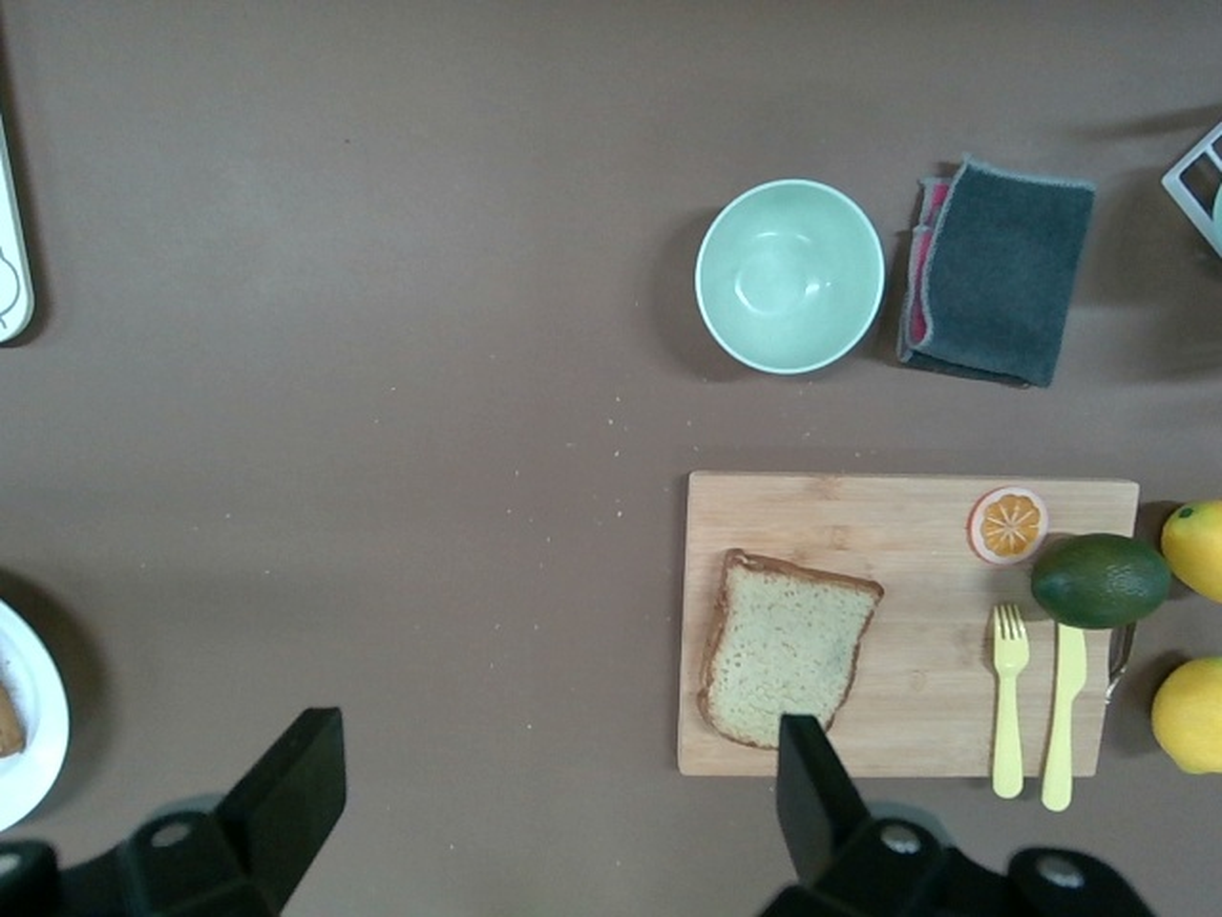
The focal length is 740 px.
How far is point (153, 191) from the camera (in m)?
0.503
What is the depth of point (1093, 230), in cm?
51.2
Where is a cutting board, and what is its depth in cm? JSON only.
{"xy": [913, 717], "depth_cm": 56.4}
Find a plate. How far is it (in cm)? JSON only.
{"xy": [31, 679], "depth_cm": 54.5}
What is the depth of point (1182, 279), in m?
0.519
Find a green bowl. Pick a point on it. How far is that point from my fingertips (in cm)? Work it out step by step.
Where the fingertips would meet: at (566, 730), depth ≈ 16.4 cm
Green bowl: at (791, 256), depth ≈ 49.9 cm
Ahead = object depth − fingertip depth = 49.9 − 16.4 = 33.5 cm
Right of the fingertips ≈ 13.0 cm
Down from the fingertips ≈ -19.8 cm
Straight-line distance = √(ahead² + right² + down²) = √(33.5² + 13.0² + (-19.8)²) = 41.0 cm
